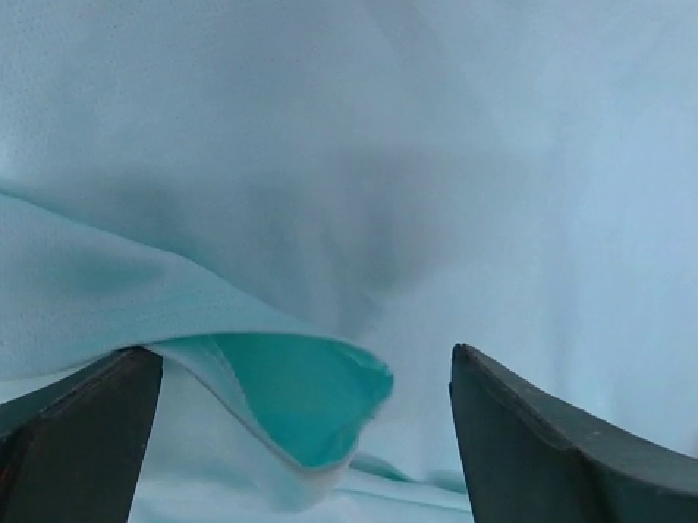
Depth to the spot at pixel (458, 27), please. I need it in centimetres. The spot at pixel (458, 27) lies at roughly 17.5 cm from the camera.
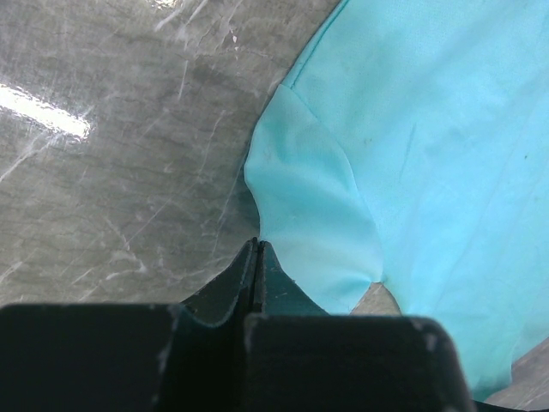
Depth to the spot at pixel (250, 103), please. I need it in centimetres. The spot at pixel (250, 103) lies at roughly 19.3 cm from the camera.
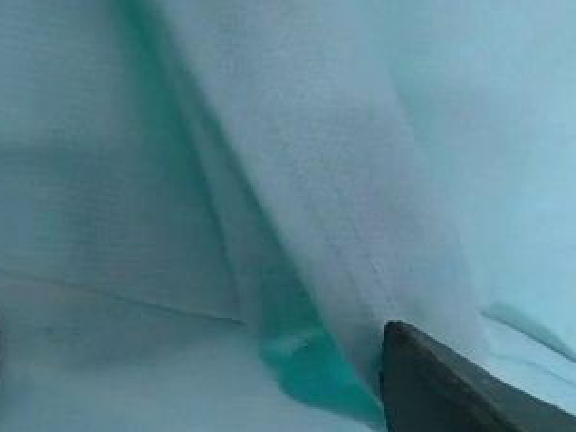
Depth to the spot at pixel (170, 46), please. I need it in centimetres. The spot at pixel (170, 46) lies at roughly 14.3 cm from the camera.
